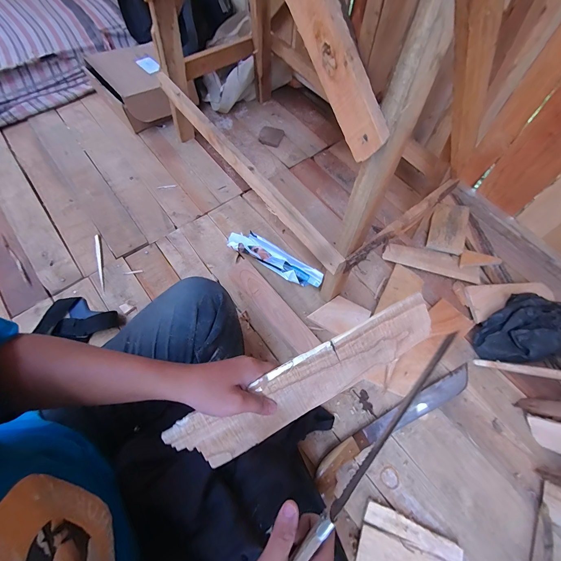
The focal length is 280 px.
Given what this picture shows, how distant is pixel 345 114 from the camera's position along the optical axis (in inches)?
14.19

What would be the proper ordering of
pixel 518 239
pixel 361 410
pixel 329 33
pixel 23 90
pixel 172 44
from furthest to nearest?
pixel 23 90 > pixel 518 239 > pixel 172 44 > pixel 361 410 > pixel 329 33

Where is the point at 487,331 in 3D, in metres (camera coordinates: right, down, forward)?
(0.485, 0.119, 0.654)

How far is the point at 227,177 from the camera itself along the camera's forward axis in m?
0.882

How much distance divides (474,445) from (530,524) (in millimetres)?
145

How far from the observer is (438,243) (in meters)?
0.794

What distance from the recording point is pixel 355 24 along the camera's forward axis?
87.3 cm

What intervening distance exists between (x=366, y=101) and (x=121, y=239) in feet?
2.301

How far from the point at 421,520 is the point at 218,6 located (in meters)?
1.670

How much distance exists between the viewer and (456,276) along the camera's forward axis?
0.746 m

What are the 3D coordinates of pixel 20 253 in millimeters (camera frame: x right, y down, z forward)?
(-688, -72, 740)

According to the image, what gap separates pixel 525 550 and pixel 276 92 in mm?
1394

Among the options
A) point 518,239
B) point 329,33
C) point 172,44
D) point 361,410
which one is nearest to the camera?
point 329,33

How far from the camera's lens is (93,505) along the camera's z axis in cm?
28.9

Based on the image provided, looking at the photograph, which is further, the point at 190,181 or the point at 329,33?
the point at 190,181

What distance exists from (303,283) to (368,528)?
0.511 meters

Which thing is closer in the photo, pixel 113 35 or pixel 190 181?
pixel 190 181

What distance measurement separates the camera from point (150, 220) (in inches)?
31.47

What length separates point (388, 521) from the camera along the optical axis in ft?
1.696

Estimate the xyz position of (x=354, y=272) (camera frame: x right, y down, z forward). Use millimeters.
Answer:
(202, -22, 765)

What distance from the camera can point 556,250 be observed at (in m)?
0.803

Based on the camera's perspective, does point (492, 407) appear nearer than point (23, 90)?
Yes

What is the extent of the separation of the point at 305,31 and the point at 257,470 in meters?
0.602
